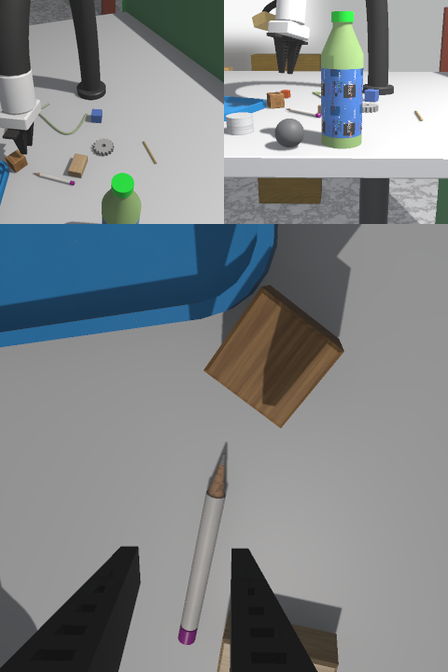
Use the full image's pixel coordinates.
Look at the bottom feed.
Judging from the image, how far is the point at (16, 293) from the block at (275, 355)?
Answer: About 10.4 centimeters
Judging from the image, how far is the point at (385, 307) from the pen at (203, 556)?
Answer: About 12.0 centimeters
Judging from the image, how far is the point at (401, 254) from the point at (226, 277)?
Answer: About 5.8 centimeters
